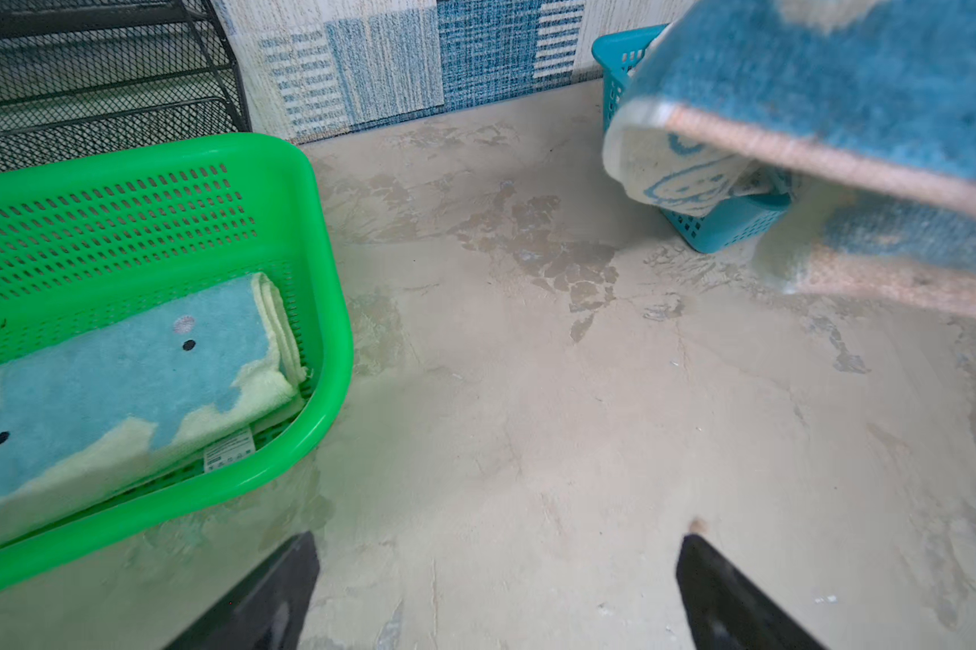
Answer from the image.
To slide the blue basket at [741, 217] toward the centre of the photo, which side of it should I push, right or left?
right
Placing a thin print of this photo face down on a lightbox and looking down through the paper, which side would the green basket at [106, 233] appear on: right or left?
right
